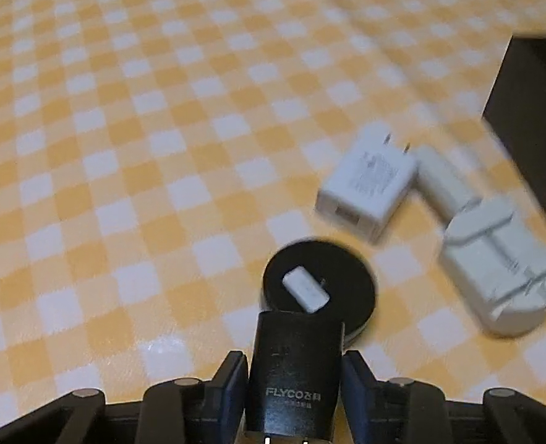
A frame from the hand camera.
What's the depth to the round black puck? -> Roughly 183 mm
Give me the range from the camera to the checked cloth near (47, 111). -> Roughly 257 mm
